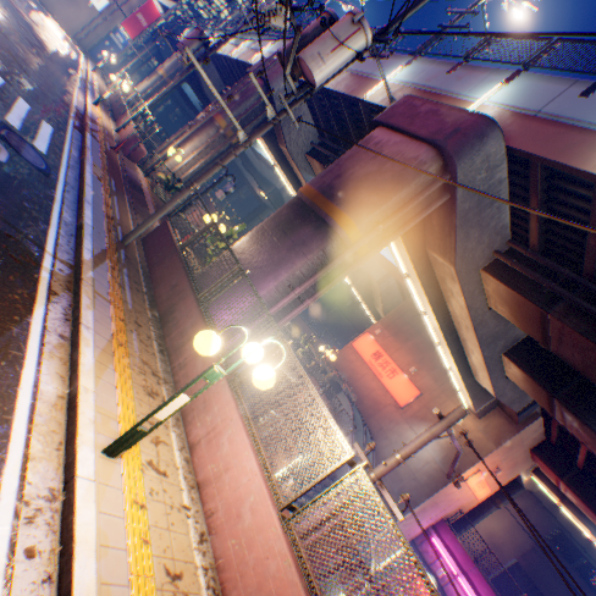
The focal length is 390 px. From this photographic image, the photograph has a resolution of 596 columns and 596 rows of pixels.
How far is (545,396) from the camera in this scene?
48.1 feet

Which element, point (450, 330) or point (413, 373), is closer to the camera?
point (450, 330)

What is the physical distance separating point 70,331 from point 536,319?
11.7m

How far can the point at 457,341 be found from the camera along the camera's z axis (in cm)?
1672

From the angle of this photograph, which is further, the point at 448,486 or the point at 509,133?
the point at 448,486

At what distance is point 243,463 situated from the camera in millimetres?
5391

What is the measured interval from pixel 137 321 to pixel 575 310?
35.3 ft

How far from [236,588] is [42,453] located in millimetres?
2658

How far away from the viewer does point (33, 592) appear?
9.92 ft

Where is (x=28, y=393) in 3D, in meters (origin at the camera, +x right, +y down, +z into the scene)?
(-3.08, 1.11, 4.46)

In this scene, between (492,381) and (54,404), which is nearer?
(54,404)

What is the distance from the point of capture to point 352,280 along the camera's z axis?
31602mm

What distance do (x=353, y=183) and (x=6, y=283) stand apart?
852 centimetres

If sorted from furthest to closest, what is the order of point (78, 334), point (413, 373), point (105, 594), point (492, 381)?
point (413, 373)
point (492, 381)
point (78, 334)
point (105, 594)

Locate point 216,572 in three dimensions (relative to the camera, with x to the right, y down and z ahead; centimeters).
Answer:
(-99, 337, 460)

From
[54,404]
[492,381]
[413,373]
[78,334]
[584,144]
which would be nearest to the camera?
[54,404]

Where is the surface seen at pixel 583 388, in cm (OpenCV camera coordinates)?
(1026, 330, 1369)

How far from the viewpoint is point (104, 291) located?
748 centimetres

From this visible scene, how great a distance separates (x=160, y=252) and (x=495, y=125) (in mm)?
9203

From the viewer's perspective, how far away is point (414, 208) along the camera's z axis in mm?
10723

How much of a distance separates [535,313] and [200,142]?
17820mm

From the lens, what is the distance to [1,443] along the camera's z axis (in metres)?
3.74

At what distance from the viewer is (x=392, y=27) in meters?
10.2
